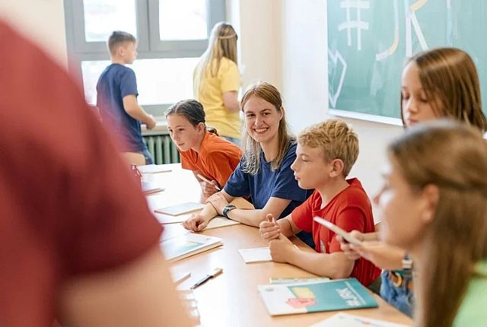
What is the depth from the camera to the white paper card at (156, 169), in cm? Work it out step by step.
Edges: (138, 169), (172, 167)
Actual span across the line of sight ≈ 20.9 cm
Span in pixels = √((172 − 138)² + (169 − 167)²) = 34 px
Focal length ≈ 640 px
Depth = focal length × actual span / span in pixels = 640 × 20.9 / 34 = 393.4 cm
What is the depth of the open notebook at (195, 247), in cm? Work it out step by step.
Edges: (165, 256), (220, 238)
Actual span across the line of sight ≈ 21.1 cm
Span in pixels = √((220 − 165)² + (256 − 238)²) = 58 px
Depth = focal length × actual span / span in pixels = 640 × 21.1 / 58 = 232.8 cm
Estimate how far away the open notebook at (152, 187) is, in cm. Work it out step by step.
Edges: (141, 184), (164, 189)
Actual span across the line of sight ≈ 12.3 cm
Span in pixels = √((164 − 141)² + (189 − 184)²) = 24 px
Depth = focal length × actual span / span in pixels = 640 × 12.3 / 24 = 328.0 cm
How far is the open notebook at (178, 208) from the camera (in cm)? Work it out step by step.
Edges: (157, 213), (201, 203)
Actual span across the line of sight ≈ 20.7 cm
Span in pixels = √((201 − 157)² + (213 − 203)²) = 45 px
Depth = focal length × actual span / span in pixels = 640 × 20.7 / 45 = 294.4 cm
